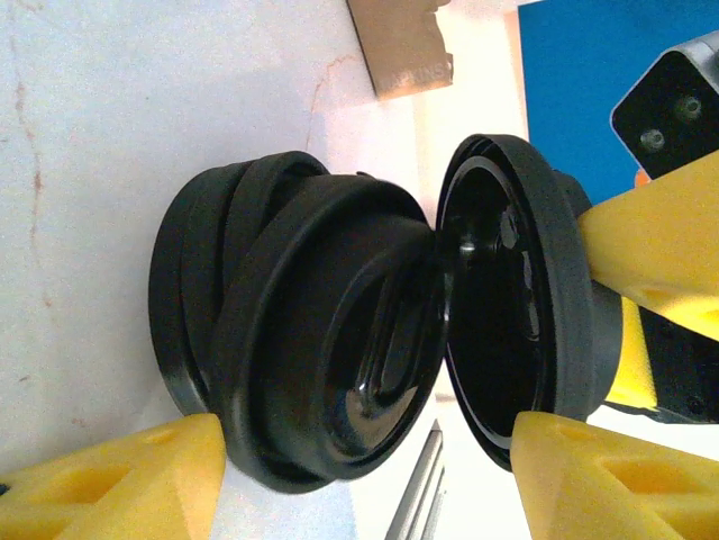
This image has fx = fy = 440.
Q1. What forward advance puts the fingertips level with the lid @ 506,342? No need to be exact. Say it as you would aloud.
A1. Five centimetres.

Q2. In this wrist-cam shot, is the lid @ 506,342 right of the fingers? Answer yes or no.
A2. Yes.

